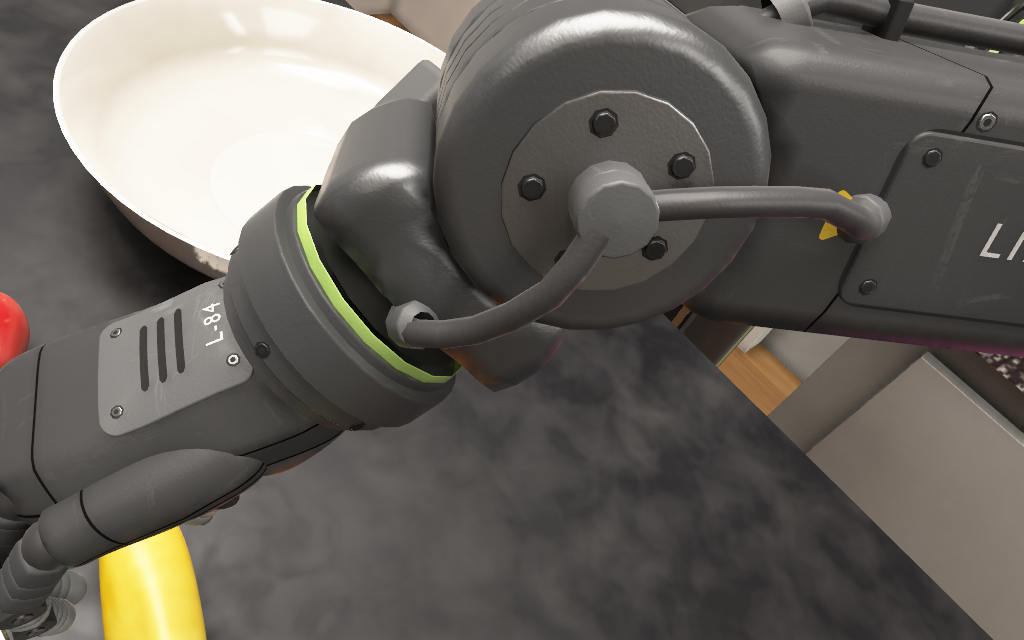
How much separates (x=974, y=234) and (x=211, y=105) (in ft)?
1.90

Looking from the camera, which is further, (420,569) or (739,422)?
(739,422)

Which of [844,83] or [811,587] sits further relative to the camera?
[811,587]

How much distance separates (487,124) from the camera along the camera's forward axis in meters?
0.13

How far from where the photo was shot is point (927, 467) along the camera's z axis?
1.01 meters

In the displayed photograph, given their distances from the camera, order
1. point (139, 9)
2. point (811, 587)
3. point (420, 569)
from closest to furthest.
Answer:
point (420, 569)
point (811, 587)
point (139, 9)

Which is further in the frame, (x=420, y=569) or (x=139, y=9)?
(x=139, y=9)

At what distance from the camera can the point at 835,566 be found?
534 millimetres

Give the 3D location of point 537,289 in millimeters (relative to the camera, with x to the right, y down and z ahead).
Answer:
(5, -6, 137)

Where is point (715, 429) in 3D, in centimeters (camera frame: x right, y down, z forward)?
(16.2, 8.7, 58.4)

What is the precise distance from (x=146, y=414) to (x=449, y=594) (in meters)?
0.28

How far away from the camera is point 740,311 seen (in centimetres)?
16.8

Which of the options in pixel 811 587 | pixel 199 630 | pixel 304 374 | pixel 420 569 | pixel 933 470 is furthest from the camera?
pixel 933 470

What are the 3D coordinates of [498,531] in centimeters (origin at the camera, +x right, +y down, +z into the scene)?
(-0.8, 13.1, 45.7)

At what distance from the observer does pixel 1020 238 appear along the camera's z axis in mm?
161

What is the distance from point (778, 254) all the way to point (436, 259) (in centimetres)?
7.4

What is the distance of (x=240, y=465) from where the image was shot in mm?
178

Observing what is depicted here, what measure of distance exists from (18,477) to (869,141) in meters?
0.20

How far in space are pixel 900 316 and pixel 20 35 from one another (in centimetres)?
69.3

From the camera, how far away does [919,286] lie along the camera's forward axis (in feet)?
0.55

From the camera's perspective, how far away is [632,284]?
151 mm

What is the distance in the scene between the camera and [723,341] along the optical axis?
938mm

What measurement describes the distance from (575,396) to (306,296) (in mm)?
412
